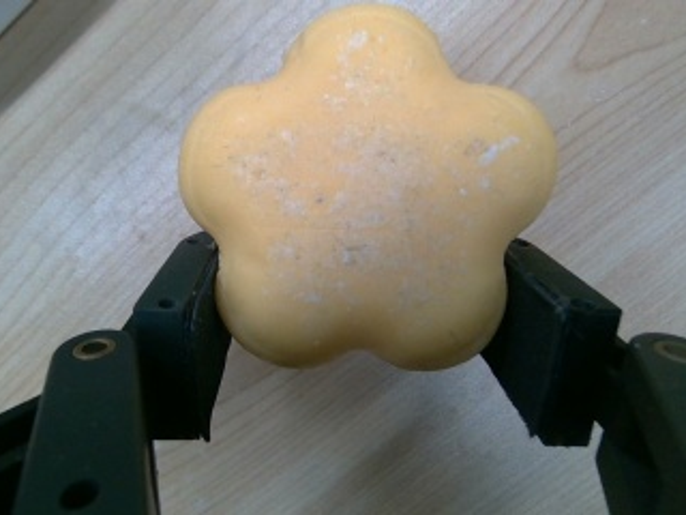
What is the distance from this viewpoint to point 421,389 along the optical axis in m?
0.130

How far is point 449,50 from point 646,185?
62 mm

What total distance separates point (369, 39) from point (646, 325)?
0.109 m

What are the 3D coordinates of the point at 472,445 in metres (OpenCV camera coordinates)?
(0.036, 0.052, 0.132)

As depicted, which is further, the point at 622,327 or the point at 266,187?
the point at 622,327

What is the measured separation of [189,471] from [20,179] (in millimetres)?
95

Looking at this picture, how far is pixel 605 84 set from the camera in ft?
0.403

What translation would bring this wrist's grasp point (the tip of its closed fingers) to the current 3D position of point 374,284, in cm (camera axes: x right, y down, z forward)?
(0.4, 0.2, -3.8)

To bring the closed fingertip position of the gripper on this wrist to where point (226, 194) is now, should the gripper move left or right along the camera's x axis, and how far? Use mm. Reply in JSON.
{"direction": "left", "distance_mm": 19}

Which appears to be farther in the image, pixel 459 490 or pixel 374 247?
pixel 459 490

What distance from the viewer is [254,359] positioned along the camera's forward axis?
12.8 cm

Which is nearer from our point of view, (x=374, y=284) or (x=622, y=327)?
(x=374, y=284)

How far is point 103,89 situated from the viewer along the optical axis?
118 mm

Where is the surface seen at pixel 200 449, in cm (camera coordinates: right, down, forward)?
(-4.1, 5.5, 13.0)

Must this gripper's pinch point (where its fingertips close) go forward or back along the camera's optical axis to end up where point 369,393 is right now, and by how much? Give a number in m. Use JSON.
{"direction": "forward", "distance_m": 0.018}

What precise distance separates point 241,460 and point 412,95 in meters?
0.109

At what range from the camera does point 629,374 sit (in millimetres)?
70

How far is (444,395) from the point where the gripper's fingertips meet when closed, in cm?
4.9

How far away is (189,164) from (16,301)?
0.289 ft

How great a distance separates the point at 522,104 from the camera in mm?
75

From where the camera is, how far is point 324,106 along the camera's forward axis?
0.072 m

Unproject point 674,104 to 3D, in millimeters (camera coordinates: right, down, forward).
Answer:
(83, -39, 124)

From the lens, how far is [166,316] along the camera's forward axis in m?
0.068

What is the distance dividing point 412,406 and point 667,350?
71 mm

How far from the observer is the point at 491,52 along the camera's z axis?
0.397 ft
